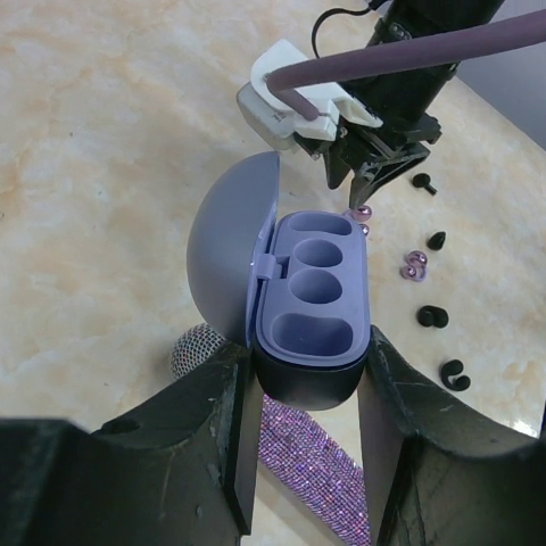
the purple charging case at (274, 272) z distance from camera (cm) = 12.3
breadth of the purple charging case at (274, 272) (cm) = 5.7
